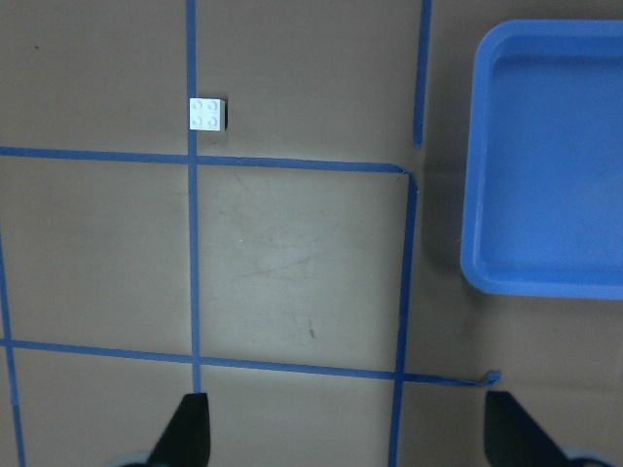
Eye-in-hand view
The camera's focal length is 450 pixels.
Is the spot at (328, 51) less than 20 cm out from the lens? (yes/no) No
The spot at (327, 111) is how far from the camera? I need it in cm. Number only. 47.6
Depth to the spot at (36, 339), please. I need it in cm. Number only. 55.9
